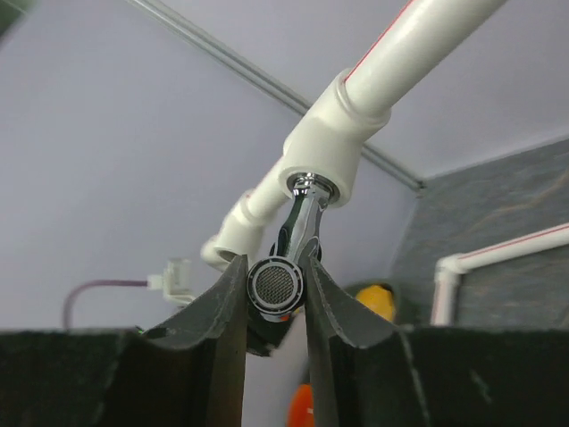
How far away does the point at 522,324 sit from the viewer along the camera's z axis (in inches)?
17.56

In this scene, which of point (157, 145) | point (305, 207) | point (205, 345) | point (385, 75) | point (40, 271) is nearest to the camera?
point (205, 345)

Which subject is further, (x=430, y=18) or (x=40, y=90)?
(x=40, y=90)

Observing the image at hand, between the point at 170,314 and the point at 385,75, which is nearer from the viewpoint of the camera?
the point at 385,75

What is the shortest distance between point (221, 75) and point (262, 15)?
7.37 inches

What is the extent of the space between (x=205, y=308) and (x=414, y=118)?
2.323 ft

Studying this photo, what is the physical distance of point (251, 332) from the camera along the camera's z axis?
39.0 cm

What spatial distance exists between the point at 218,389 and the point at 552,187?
61.1 cm

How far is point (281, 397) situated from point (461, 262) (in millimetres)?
473

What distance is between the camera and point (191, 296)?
38.2 centimetres

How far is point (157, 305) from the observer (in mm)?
699

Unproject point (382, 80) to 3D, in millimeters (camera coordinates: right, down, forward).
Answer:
(41, -56, 146)

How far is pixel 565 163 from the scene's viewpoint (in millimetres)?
514

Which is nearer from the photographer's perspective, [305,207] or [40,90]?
[305,207]

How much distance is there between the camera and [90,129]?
0.70m

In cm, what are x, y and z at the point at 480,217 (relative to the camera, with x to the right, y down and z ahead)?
(34.6, 0.7, 61.4)

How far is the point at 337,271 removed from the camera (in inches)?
32.69

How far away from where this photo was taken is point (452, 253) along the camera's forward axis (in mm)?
630

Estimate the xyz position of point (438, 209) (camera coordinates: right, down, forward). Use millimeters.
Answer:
(327, -9, 742)

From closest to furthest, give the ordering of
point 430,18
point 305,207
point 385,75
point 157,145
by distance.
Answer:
point 430,18, point 385,75, point 305,207, point 157,145

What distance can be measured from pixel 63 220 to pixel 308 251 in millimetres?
665

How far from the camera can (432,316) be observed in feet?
1.83

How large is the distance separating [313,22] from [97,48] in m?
0.46
